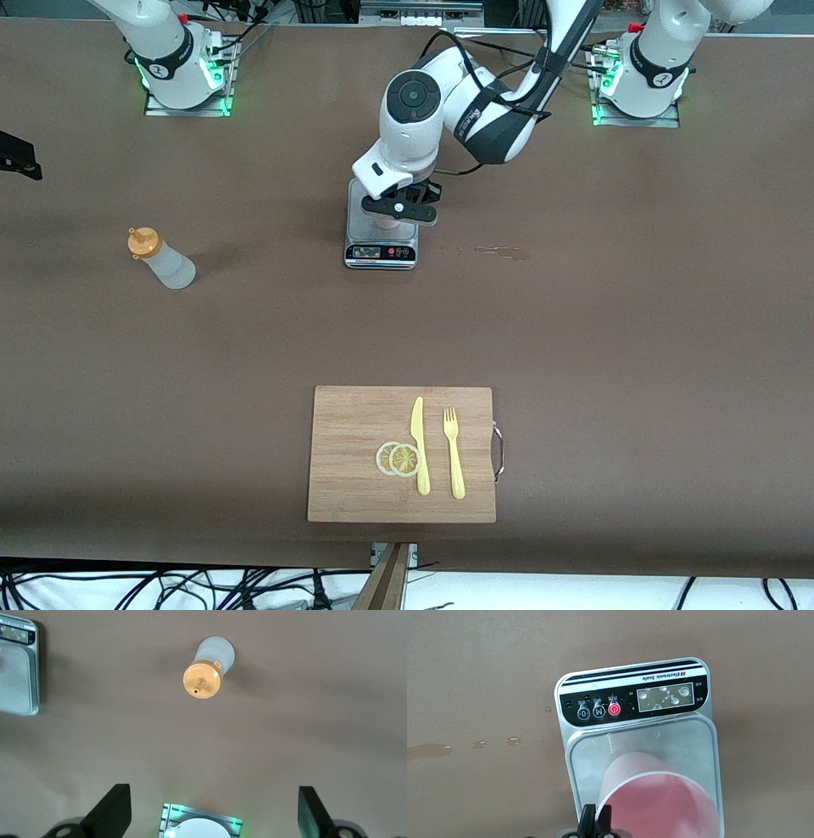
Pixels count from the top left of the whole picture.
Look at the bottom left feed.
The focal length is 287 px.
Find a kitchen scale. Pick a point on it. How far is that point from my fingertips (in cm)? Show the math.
Where the fingertips would meet: at (216, 791), depth ≈ 16.4 cm
Kitchen scale: at (17, 664), depth ≈ 54.3 cm
Ahead = object depth - fingertip depth = 54.3 - 16.4 = 37.9 cm
Right of the fingertips ≈ -40.7 cm
Down from the fingertips ≈ -10.6 cm
Distance = sqrt(ahead^2 + right^2 + down^2) = sqrt(37.9^2 + (-40.7)^2 + (-10.6)^2) = 56.6 cm
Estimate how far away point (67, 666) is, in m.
0.58
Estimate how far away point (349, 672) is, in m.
0.54
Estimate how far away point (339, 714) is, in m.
0.57
